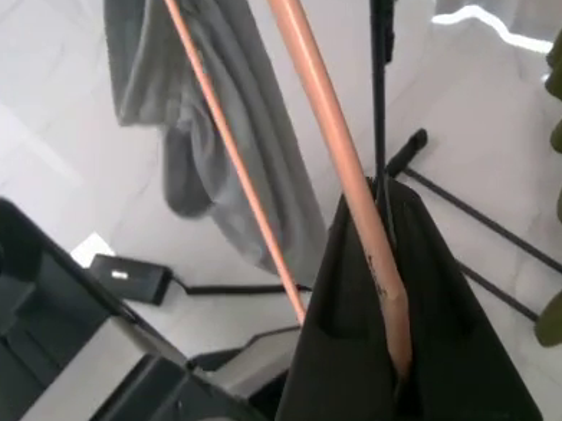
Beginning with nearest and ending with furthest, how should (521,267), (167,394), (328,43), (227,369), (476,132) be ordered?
(167,394), (227,369), (521,267), (476,132), (328,43)

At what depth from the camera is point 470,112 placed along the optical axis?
129.1 centimetres

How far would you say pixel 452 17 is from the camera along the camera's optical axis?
1445 mm

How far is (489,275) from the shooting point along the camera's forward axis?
1.076 m

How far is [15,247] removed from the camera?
479 millimetres

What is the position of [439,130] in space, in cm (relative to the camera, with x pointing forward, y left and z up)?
(128.5, -45.8, 23.3)

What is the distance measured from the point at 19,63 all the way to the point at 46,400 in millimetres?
1511

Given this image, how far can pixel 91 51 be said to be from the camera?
160.2 cm

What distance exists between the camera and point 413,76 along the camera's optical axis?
138.2cm

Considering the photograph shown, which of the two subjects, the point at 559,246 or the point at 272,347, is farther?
the point at 559,246

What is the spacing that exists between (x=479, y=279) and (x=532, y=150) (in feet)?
1.375

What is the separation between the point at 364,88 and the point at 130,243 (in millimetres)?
807

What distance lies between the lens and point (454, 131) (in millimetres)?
1273

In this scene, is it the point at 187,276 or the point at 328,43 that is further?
the point at 328,43

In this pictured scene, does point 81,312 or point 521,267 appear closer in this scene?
point 81,312

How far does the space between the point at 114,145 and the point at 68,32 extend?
0.529m

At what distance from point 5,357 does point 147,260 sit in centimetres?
81.3

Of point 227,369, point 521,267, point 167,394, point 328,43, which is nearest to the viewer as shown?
point 167,394

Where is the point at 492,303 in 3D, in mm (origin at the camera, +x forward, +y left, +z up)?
(1042, -502, -222)

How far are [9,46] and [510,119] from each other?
164.5 cm

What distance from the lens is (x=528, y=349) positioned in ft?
3.234

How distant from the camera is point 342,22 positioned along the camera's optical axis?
60.41 inches

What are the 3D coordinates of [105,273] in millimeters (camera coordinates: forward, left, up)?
(1223, 434, -158)
